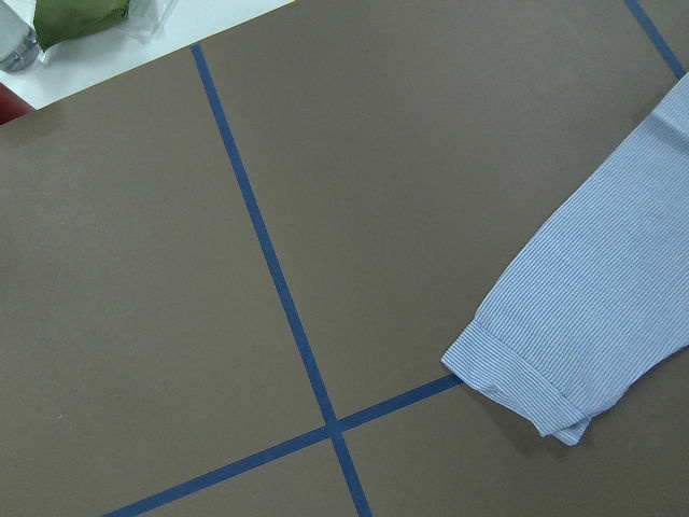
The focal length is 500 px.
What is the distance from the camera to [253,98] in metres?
0.486

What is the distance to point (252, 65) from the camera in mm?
495

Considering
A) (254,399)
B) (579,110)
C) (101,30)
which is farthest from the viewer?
(101,30)

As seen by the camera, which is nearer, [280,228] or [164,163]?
[280,228]

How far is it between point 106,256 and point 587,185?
1.423ft

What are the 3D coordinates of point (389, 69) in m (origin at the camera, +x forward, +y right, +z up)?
(0.477, 0.042, 0.183)

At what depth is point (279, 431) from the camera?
1.341ft

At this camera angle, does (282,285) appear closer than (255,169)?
Yes

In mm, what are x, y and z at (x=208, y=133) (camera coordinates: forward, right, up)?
(483, -132, 124)

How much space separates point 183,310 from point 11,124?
0.917 feet

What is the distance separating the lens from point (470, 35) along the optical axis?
1.564ft

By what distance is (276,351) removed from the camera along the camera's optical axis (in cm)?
42.4

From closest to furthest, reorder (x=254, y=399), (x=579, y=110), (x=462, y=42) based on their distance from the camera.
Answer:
(x=254, y=399), (x=579, y=110), (x=462, y=42)

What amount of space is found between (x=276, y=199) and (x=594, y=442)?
32.9 cm

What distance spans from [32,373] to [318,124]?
34.2cm

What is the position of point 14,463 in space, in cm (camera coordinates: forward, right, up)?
(42.7, -28.4, -17.4)

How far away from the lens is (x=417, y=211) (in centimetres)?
44.1

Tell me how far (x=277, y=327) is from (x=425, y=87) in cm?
26.0

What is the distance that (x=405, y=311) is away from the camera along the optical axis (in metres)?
0.421

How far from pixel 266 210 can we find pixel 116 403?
211mm

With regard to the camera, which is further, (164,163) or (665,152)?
(164,163)

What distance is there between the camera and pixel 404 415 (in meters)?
0.401

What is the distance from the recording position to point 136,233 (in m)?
0.466
